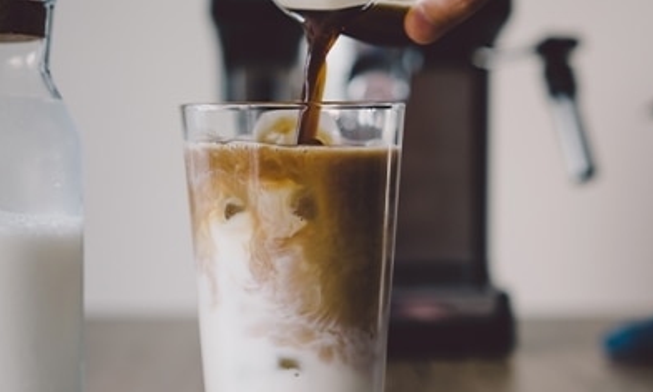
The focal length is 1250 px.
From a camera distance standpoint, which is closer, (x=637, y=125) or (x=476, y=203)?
(x=476, y=203)

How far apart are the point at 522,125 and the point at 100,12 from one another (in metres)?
0.73

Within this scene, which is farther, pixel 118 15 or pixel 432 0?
pixel 118 15

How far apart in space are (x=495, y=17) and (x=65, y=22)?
95 cm

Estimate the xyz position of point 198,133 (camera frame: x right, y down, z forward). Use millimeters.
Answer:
(-75, -36, 730)

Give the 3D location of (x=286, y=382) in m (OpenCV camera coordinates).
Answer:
(-0.02, 0.11, 0.72)

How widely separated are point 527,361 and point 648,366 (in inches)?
5.0

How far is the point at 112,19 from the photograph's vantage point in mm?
2093

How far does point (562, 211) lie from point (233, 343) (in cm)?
145

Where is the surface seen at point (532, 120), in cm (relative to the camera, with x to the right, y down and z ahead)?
(35, -13, 210)

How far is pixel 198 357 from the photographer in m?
1.35

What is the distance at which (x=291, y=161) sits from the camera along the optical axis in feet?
2.30

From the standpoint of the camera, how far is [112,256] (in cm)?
211

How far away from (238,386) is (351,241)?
11 centimetres

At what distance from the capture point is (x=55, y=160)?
2.41ft

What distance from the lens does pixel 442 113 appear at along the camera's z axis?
148 centimetres

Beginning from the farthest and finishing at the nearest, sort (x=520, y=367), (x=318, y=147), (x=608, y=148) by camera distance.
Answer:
1. (x=608, y=148)
2. (x=520, y=367)
3. (x=318, y=147)

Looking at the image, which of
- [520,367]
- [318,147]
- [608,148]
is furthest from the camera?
[608,148]

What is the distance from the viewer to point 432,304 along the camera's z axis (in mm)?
1393

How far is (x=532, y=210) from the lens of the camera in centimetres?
210

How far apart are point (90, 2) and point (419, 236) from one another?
879 millimetres

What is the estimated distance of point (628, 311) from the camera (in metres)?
1.84

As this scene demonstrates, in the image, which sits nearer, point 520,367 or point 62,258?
point 62,258
